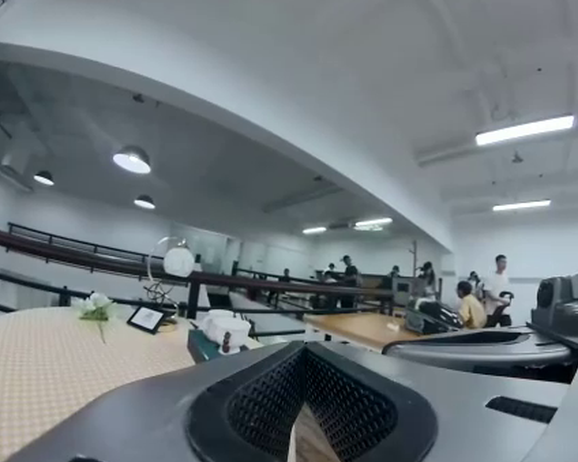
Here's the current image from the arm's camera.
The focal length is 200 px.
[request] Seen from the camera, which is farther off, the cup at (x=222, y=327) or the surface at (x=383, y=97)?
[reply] That would be the surface at (x=383, y=97).
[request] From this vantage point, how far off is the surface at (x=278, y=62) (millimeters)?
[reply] Roughly 1780 mm from the viewpoint.
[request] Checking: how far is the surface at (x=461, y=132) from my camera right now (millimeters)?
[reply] Its depth is about 2749 mm.
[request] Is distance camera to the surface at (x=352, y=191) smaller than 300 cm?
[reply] Yes.
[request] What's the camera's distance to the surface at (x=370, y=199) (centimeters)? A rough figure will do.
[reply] The camera is 262 cm from the surface at (x=370, y=199).
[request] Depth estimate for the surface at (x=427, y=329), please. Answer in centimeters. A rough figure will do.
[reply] 117 cm from the camera.
